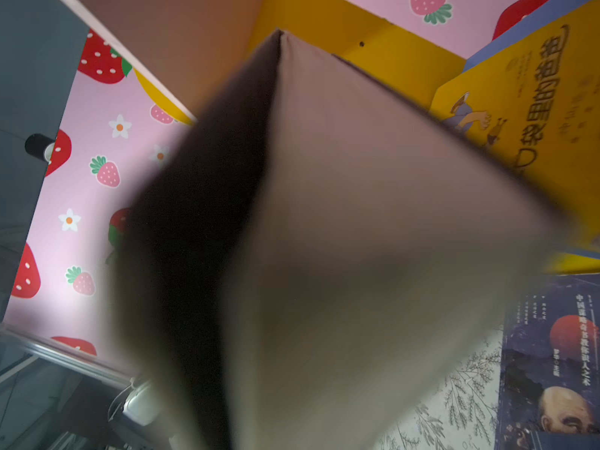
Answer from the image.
Prompt: How far apart are pixel (166, 47) and pixel (95, 282) in real space, point to point?
[A] 81.0 cm [B] 47.6 cm [C] 28.0 cm [D] 16.5 cm
Response: A

Prompt: How far apart are pixel (408, 78) and pixel (79, 87) in real space, point to point?
[A] 134.1 cm [B] 33.2 cm [C] 52.9 cm [D] 84.2 cm
Response: D

Prompt: How far apart are pixel (555, 125) and pixel (171, 88) in real space, point to point?
[A] 12.6 cm [B] 24.8 cm
Response: B

Prompt: How far away does pixel (95, 282) sit from the point where this was shot?
[A] 101.5 cm [B] 70.8 cm
Response: B

